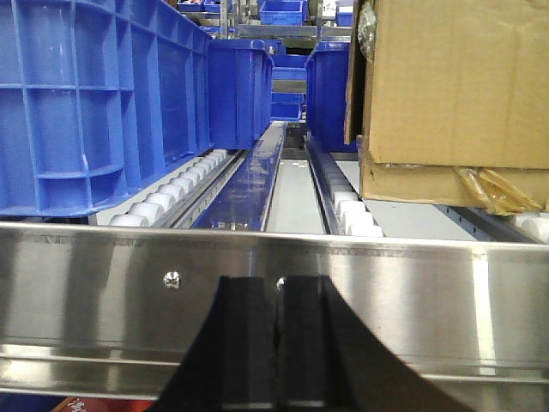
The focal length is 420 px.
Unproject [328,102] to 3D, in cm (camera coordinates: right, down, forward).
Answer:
(8.6, -14.7, 68.5)

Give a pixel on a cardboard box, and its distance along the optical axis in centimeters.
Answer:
(455, 85), 32.7 centimeters

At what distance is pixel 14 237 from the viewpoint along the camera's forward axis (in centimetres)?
22.2

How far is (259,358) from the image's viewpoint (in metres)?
0.079

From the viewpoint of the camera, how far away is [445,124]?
0.334 meters

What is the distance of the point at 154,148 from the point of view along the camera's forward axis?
40.3cm

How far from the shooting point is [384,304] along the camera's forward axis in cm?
22.0

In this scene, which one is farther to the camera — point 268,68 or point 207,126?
point 268,68

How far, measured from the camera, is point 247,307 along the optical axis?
0.316 feet

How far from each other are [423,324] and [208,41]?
523 mm

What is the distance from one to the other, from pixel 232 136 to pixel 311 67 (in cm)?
18.8

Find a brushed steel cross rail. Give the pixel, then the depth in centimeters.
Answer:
(275, 267), 21.9 centimeters

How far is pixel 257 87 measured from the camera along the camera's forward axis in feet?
2.515

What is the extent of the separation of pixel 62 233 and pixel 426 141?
0.872ft

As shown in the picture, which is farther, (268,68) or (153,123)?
(268,68)

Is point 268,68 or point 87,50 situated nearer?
point 87,50

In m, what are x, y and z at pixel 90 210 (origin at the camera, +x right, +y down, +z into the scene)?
(-0.126, 0.012, 0.291)

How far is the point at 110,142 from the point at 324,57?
449mm

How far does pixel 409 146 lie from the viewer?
0.340 meters
